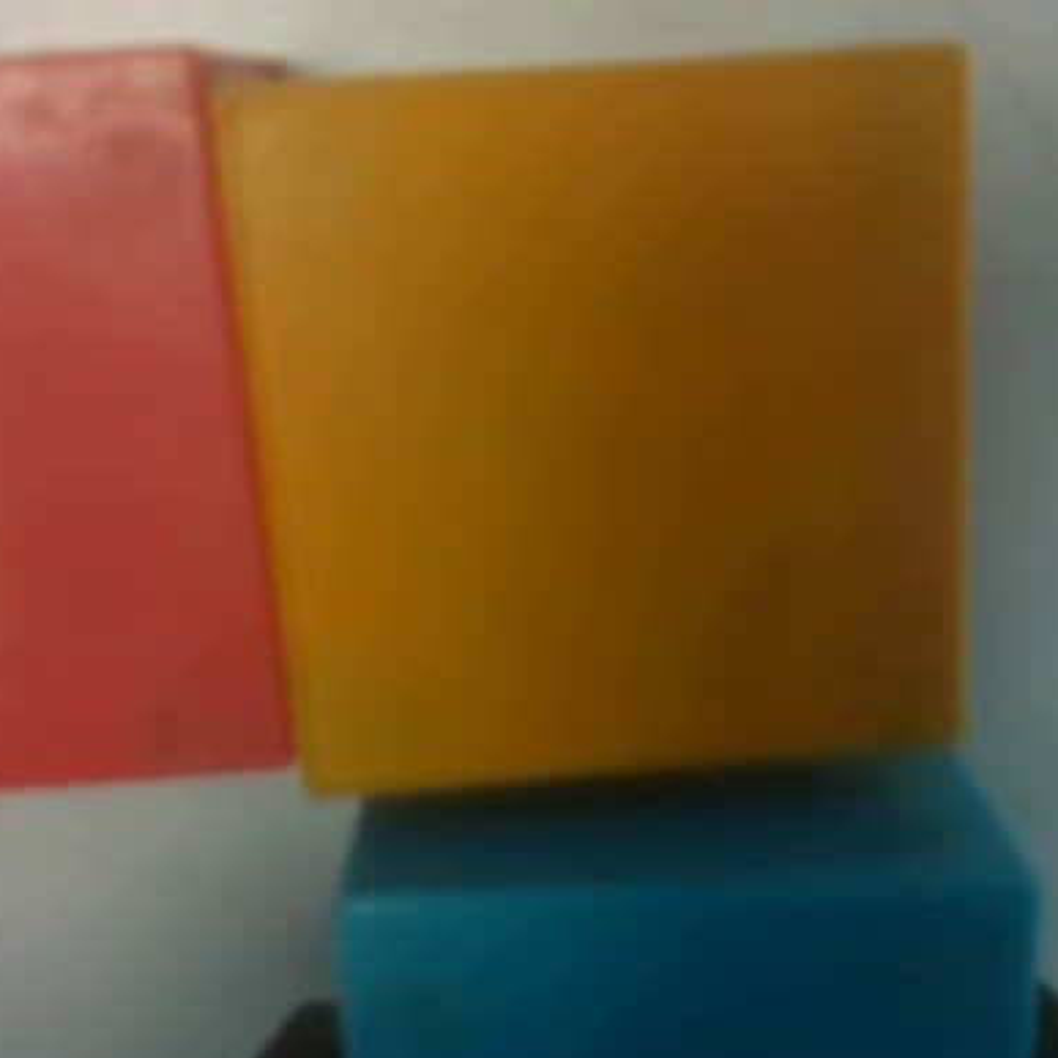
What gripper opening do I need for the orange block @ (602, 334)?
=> about 39 millimeters
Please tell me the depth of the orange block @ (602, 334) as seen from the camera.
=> about 90 millimeters
